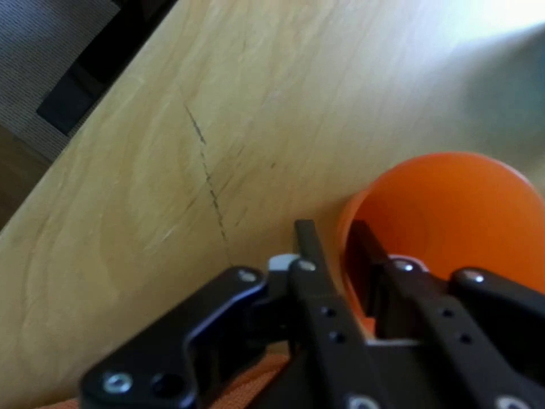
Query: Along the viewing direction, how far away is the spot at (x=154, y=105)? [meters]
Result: 0.210 m
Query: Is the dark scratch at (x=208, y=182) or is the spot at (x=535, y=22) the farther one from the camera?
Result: the spot at (x=535, y=22)
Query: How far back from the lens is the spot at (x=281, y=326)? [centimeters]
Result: 12.3 cm
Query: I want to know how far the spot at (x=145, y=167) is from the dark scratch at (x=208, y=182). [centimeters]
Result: 3.3 cm
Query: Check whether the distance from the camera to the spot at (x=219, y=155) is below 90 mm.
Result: no
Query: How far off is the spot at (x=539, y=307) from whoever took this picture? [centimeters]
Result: 10.9 cm
